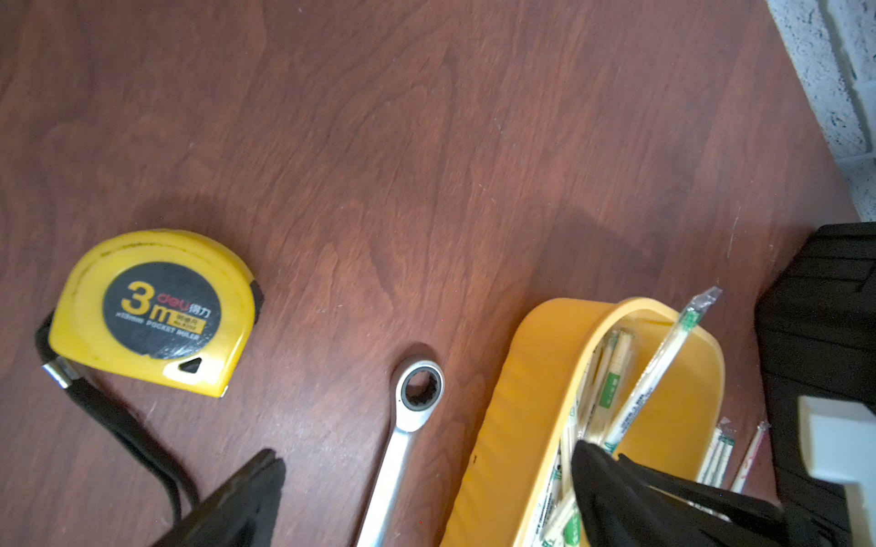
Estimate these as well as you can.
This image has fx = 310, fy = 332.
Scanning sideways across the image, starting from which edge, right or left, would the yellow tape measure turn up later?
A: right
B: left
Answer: A
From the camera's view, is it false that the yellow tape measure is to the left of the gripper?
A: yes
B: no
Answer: B
